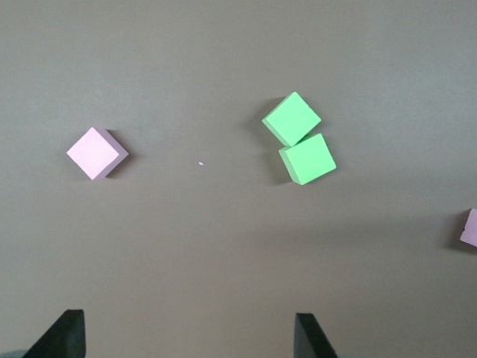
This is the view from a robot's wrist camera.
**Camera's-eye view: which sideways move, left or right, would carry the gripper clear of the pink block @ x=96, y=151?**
Right

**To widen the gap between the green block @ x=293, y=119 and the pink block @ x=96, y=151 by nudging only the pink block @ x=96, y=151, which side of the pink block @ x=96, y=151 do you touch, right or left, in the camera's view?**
Right

